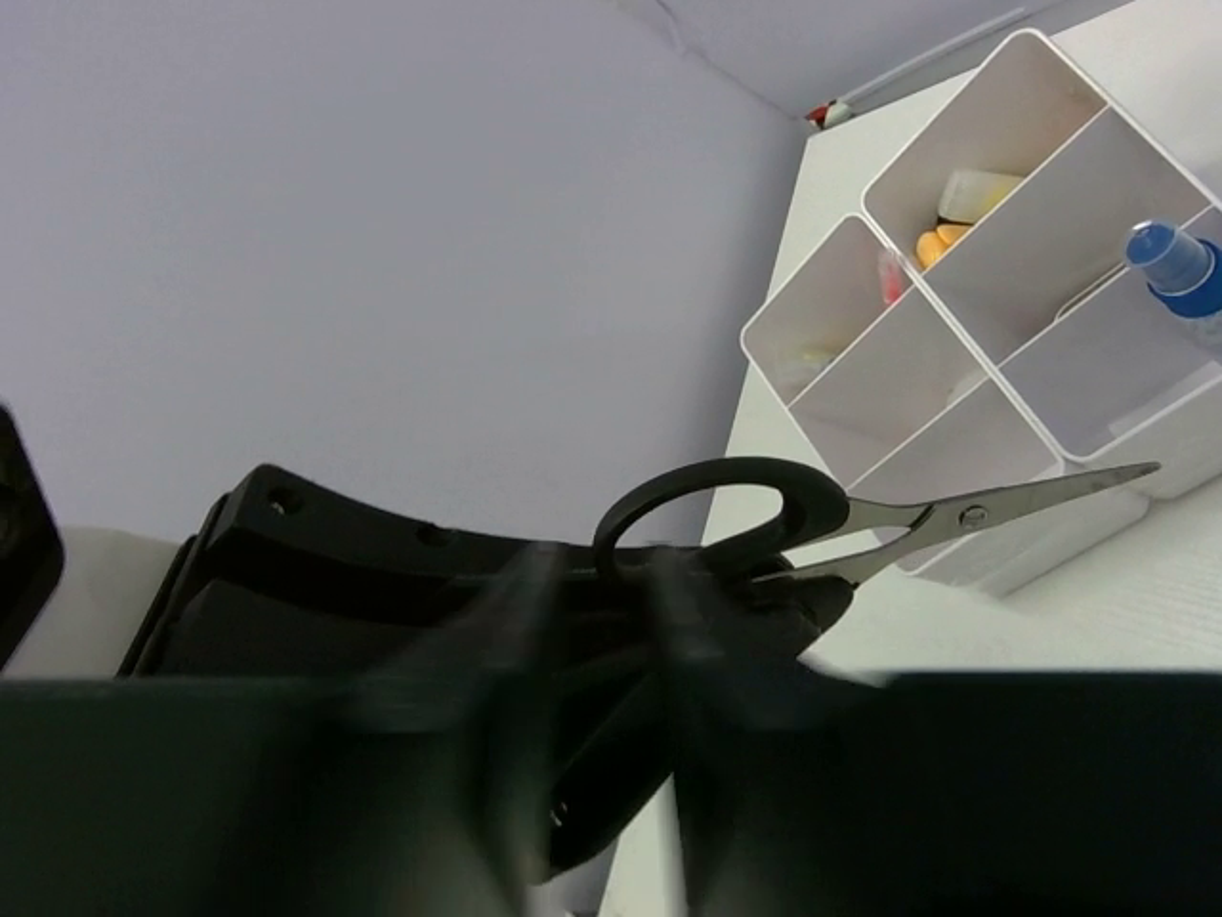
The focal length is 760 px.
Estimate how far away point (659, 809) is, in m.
0.590
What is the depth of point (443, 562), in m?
0.163
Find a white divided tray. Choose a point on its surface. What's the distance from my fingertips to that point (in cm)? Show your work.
Where the fingertips would meet: pixel (604, 561), depth ≈ 14.9 cm
White divided tray: pixel (1054, 381), depth ≈ 32.3 cm
Forward = object depth - fingertip depth = 32.3 - 14.9 = 17.4 cm
Right of the fingertips ≈ 19.5 cm
Down from the fingertips ≈ -5.3 cm
Distance = √(forward² + right² + down²) = √(17.4² + 19.5² + (-5.3)²) = 26.7 cm
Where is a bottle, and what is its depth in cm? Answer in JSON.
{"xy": [1180, 266], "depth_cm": 24.0}
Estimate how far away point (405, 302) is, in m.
0.548
